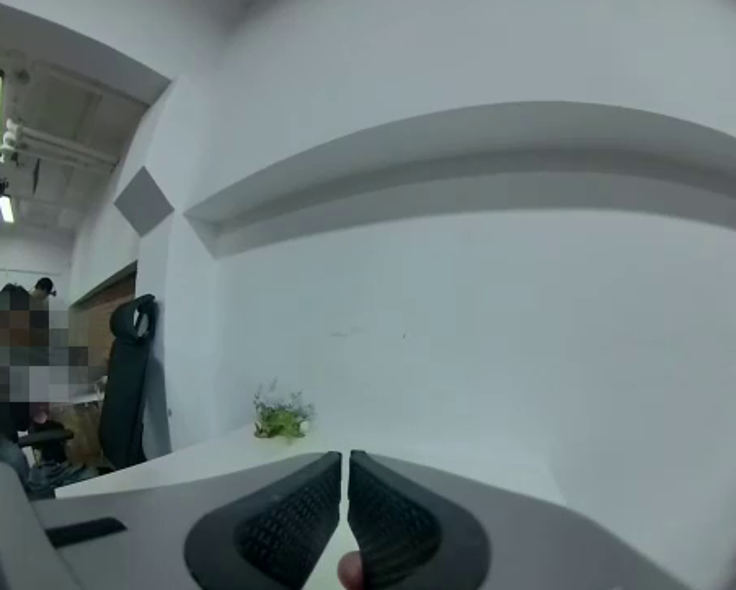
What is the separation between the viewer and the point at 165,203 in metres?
0.74

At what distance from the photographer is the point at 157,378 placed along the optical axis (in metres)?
0.68

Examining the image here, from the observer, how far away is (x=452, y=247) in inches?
21.63

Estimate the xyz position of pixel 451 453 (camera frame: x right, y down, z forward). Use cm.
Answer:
(19.7, 35.5, 47.9)

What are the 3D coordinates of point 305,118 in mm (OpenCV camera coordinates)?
(-148, -452, 560)

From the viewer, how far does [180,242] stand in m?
0.77

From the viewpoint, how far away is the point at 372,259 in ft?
2.04

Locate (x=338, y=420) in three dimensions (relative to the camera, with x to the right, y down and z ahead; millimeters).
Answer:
(-76, 333, 596)

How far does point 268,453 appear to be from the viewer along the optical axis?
18.45 inches

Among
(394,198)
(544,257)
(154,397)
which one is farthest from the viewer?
(154,397)

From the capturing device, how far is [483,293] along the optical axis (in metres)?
0.51

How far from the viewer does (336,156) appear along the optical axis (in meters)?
0.58

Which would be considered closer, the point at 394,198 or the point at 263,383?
the point at 394,198

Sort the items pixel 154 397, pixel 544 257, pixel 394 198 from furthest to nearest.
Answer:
1. pixel 154 397
2. pixel 394 198
3. pixel 544 257

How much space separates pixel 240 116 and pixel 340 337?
2.614 ft

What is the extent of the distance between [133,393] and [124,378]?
0.08m

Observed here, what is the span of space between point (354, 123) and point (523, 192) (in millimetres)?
397

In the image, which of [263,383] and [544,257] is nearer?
[544,257]

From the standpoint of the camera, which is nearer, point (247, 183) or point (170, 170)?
point (247, 183)

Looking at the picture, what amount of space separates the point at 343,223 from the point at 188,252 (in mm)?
612

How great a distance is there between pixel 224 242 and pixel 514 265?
962 mm

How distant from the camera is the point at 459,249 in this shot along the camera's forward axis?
54.3cm

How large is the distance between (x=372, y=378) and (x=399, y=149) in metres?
0.55
